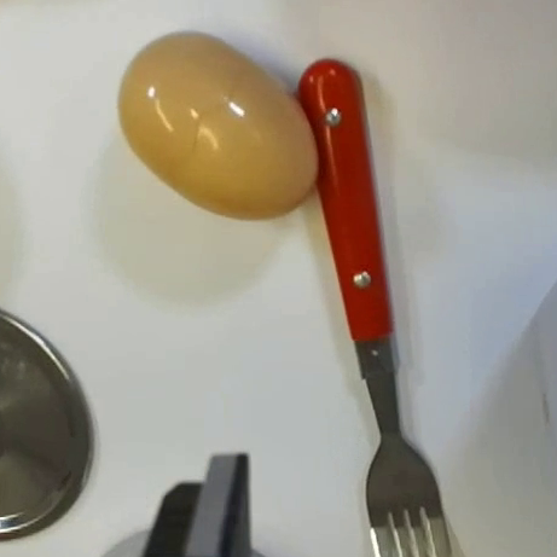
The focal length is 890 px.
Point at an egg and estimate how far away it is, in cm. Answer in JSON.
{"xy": [215, 127], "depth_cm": 24.7}
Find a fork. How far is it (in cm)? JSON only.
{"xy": [408, 529], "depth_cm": 32.2}
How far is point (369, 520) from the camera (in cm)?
32.6
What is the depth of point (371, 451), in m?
0.32
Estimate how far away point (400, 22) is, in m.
0.26
